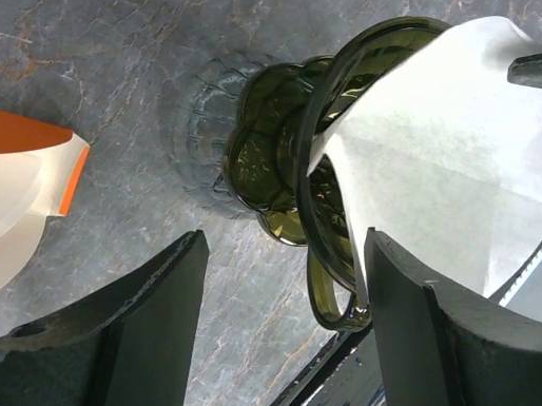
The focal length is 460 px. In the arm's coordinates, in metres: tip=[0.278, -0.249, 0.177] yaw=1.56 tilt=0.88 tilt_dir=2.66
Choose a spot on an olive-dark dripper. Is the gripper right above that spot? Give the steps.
Olive-dark dripper: pixel (277, 157)
Going straight down, the gripper lands at: (161, 187)
Gap right in the image ~ 0.026 m
Gap up in the image ~ 0.023 m
Image right, in the arm's axes = (cos(yaw), sin(yaw)) = (cos(1.56), sin(1.56)) = (0.011, 1.000)
Image up, in the arm's axes = (-sin(yaw), cos(yaw)) = (-1.000, 0.011)
Move = gap right * image right + gap up * image up = 0.026 * (0.011, 1.000) + 0.023 * (-1.000, 0.011) = (-0.023, 0.026) m
Goal = tip + move = (0.278, -0.249) + (-0.023, 0.026) = (0.255, -0.223) m
Length of the move = sqrt((-0.023)**2 + 0.026**2) = 0.035 m
Lined up (within 0.02 m)? 0.035 >= 0.02, so no
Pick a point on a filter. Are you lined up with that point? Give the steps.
Filter: pixel (458, 173)
Going straight down, the gripper lands at: (161, 187)
Gap right in the image ~ 0.059 m
Gap up in the image ~ 0.021 m
Image right, in the arm's axes = (cos(yaw), sin(yaw)) = (cos(1.56), sin(1.56)) = (0.011, 1.000)
Image up, in the arm's axes = (-sin(yaw), cos(yaw)) = (-1.000, 0.011)
Move = gap right * image right + gap up * image up = 0.059 * (0.011, 1.000) + 0.021 * (-1.000, 0.011) = (-0.020, 0.059) m
Goal = tip + move = (0.278, -0.249) + (-0.020, 0.059) = (0.258, -0.190) m
Length of the move = sqrt((-0.020)**2 + 0.059**2) = 0.062 m
Lined up (within 0.02 m)? 0.062 >= 0.02, so no
